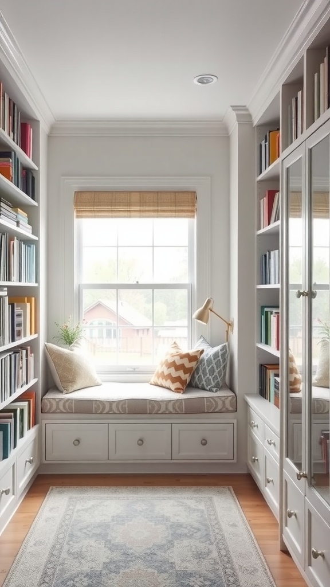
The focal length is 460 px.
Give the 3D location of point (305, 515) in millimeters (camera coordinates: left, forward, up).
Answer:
(-663, 2193, -1048)

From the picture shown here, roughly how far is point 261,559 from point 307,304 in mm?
1393

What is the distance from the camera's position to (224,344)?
3.79 meters

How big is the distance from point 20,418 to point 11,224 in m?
1.29

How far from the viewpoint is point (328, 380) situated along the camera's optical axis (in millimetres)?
1925

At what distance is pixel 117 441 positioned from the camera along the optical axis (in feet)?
11.7

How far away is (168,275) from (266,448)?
175 cm

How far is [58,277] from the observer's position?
403 centimetres

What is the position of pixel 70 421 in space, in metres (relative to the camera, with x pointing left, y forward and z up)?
(0.73, 3.57, -0.98)

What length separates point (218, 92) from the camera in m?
3.33

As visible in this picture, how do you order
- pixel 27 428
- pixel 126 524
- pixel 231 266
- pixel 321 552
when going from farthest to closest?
pixel 231 266 → pixel 27 428 → pixel 126 524 → pixel 321 552

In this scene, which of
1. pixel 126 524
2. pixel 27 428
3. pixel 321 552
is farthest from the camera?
pixel 27 428

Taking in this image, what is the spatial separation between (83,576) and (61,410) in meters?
1.43

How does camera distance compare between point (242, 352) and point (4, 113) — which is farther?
point (242, 352)

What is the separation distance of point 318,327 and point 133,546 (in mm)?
1595

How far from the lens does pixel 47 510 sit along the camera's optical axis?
3014 millimetres

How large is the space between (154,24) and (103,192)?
1.76m

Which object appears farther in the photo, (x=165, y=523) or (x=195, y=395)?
(x=195, y=395)

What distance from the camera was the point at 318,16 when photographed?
2.13m

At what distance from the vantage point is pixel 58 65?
9.55 ft

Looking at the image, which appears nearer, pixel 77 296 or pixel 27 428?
pixel 27 428

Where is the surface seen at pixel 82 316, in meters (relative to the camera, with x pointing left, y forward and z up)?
(0.73, 4.12, -0.21)

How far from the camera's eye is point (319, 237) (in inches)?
80.8
